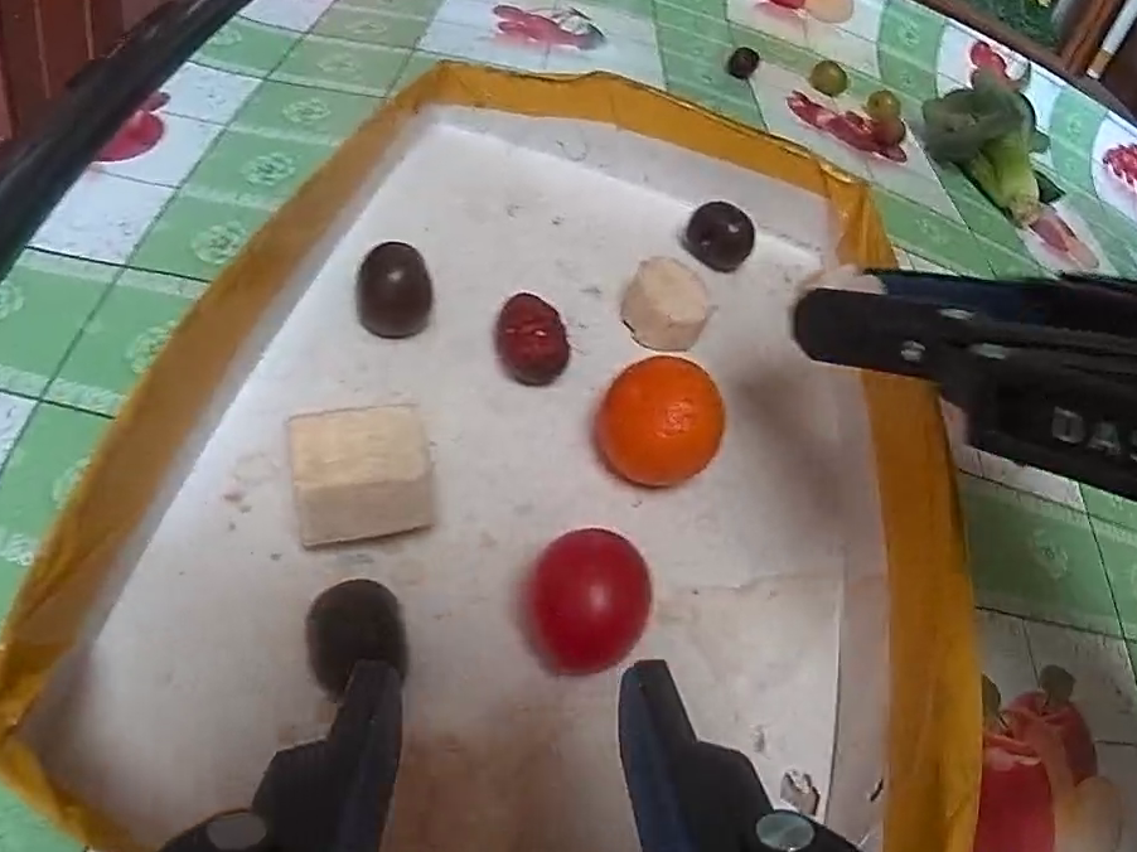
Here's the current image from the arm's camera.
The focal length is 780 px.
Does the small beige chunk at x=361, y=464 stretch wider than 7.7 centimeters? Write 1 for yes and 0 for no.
0
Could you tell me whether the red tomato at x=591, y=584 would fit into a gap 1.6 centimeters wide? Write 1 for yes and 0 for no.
0
